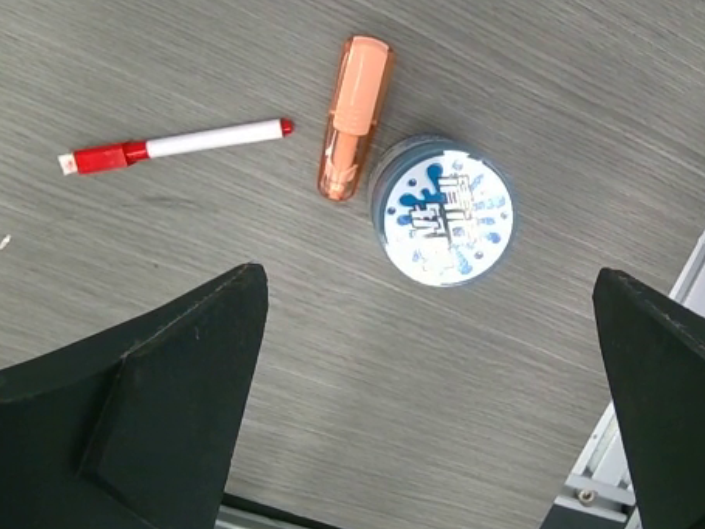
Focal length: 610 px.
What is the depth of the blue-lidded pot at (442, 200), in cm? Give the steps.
Physical span ≈ 6.1 cm
Edge pixels: (379, 239), (502, 177)
Span in pixels = √((502 - 379)² + (239 - 177)²) = 138 px
Depth = focal length · physical span / span in pixels = 610 · 6.1 / 138 = 27.0 cm
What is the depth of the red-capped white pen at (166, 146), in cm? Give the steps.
Physical span ≈ 11.2 cm
Edge pixels: (61, 166), (291, 123)
Span in pixels = √((291 - 61)² + (166 - 123)²) = 234 px
Depth = focal length · physical span / span in pixels = 610 · 11.2 / 234 = 29.2 cm
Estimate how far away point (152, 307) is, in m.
0.325
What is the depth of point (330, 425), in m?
0.355
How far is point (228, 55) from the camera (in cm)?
30.6
